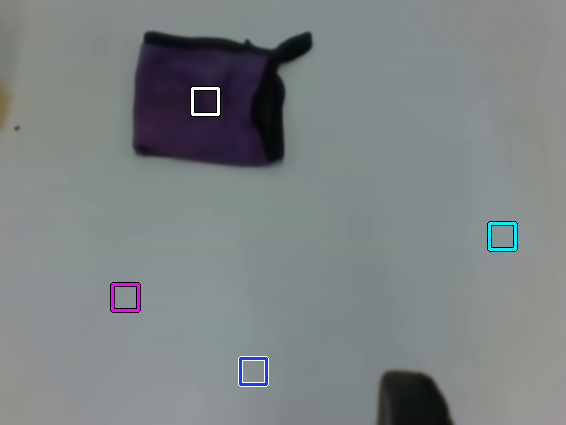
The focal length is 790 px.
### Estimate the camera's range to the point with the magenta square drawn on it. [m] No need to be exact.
0.52 m

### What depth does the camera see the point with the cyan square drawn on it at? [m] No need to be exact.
0.57 m

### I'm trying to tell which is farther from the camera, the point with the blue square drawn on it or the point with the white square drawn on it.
the point with the white square drawn on it

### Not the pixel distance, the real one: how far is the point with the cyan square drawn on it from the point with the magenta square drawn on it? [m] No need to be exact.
0.26 m

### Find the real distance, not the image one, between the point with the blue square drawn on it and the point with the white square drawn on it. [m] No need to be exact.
0.21 m

